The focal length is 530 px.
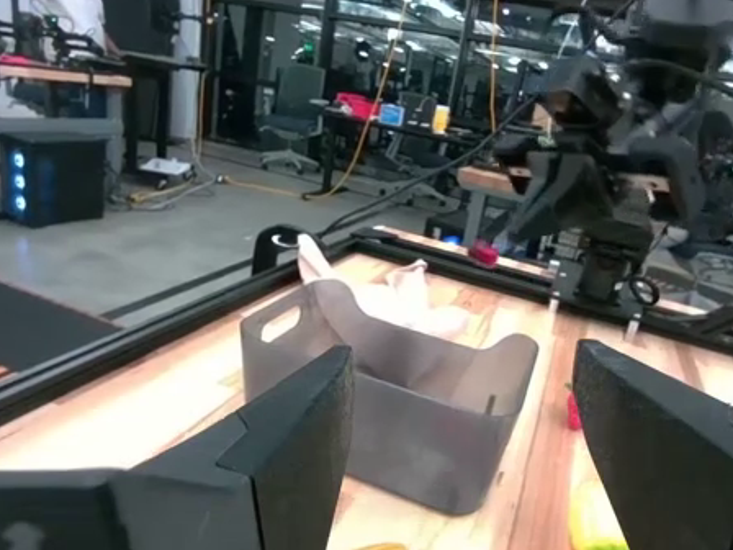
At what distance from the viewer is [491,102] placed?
4.360 meters

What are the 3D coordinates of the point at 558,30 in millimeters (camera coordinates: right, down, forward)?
(1539, -1957, 4093)

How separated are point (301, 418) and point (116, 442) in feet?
1.111

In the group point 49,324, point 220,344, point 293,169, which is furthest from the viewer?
point 293,169

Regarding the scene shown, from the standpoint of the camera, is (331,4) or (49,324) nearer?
(49,324)

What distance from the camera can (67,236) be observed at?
3.046 meters

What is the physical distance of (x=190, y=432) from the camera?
38.1cm

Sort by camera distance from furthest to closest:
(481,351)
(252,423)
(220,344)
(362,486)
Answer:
(220,344), (481,351), (362,486), (252,423)

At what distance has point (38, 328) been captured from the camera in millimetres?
2114

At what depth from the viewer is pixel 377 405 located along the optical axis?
1.066ft

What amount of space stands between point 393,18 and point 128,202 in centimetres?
265.4

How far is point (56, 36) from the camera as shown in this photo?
308.0cm

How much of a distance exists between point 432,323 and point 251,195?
13.869ft

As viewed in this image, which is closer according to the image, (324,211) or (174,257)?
(174,257)

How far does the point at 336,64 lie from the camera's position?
15.887 ft

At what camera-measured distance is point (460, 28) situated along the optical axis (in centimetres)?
436.9

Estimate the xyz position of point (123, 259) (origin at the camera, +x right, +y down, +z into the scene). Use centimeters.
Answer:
(-125.0, -8.0, 285.4)

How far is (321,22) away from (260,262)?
4686 millimetres

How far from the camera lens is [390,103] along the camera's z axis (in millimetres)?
4210

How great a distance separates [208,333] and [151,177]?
13.247ft

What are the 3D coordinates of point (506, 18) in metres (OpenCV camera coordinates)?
(1.148, -2.096, 4.228)

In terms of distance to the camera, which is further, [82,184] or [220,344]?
[82,184]

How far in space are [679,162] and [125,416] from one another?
41.6 centimetres
